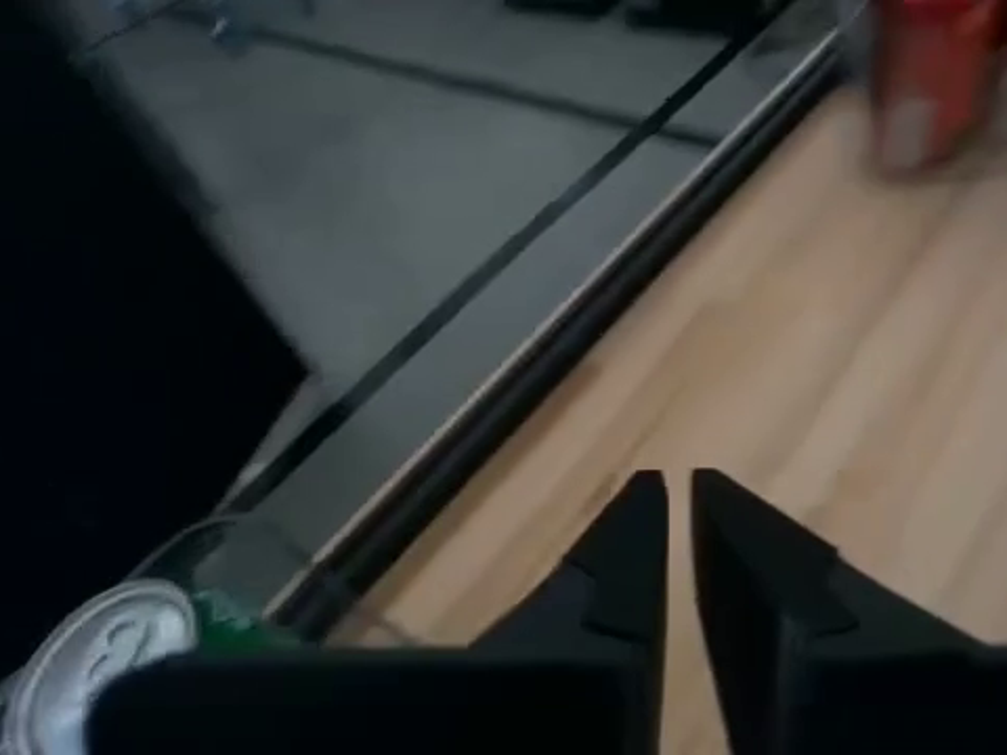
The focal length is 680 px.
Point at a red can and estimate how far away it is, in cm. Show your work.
Position in the image: (934, 32)
Edges: (874, 79), (991, 89)
Apparent size = sqrt((991 - 874)^2 + (89 - 79)^2) = 117 px
Physical size: about 6.4 cm
Depth = focal length * physical size / apparent size = 680 * 6.4 / 117 = 37.2 cm
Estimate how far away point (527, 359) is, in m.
0.385
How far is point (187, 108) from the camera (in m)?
3.006
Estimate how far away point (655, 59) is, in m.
2.415
